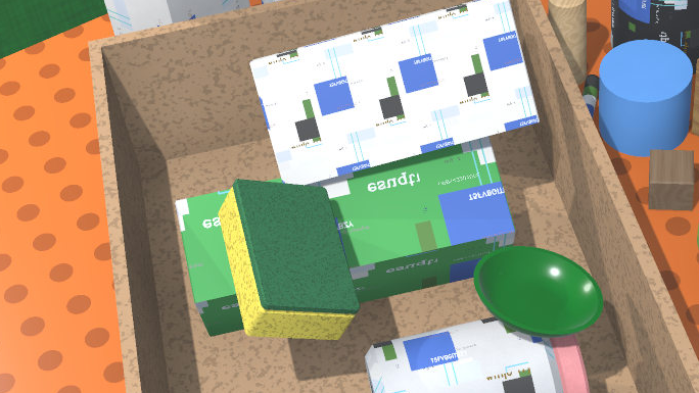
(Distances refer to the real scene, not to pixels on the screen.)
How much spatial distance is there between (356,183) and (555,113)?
5.67 inches

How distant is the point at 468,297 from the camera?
980 millimetres

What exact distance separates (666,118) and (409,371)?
0.972ft

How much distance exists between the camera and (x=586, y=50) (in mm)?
1088

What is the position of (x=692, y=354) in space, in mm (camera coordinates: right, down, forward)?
(181, 83, 787)

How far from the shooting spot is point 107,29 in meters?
1.213

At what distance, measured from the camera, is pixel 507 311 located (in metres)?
0.857

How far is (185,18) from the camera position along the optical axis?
1036mm

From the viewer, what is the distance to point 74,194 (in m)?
1.091

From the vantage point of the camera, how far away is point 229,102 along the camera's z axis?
1070mm

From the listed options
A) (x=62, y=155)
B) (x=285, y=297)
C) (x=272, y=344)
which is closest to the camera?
(x=285, y=297)

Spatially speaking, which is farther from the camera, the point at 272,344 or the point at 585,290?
the point at 272,344

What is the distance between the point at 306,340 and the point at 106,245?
174mm

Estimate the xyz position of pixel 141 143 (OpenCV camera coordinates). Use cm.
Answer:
(-15.0, -3.8, 108.3)

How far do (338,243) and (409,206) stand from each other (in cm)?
6.9

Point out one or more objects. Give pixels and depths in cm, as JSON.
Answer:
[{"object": "block", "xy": [671, 180], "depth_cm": 99.4}, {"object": "cylinder", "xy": [570, 25], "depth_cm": 105.9}, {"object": "sponge", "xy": [287, 260], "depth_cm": 86.1}]

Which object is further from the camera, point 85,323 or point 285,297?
point 85,323

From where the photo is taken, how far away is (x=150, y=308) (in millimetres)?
956
